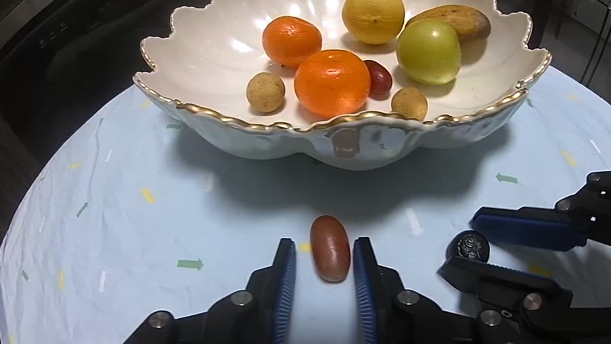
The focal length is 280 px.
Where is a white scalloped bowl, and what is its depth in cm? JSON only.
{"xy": [203, 68], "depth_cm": 19.1}
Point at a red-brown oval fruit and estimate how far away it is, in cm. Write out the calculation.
Position in the image: (328, 235)
Edges: (324, 215), (336, 282)
Span in pixels = sqrt((336 - 324)**2 + (282 - 215)**2) = 68 px
Physical span ~ 3.1 cm
Distance from the camera = focal length * physical span / span in pixels = 280 * 3.1 / 68 = 12.8 cm
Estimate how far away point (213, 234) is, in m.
0.138
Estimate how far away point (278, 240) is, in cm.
13.4
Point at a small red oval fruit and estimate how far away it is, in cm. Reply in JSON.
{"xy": [380, 80], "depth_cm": 17.2}
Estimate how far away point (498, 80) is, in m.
0.150
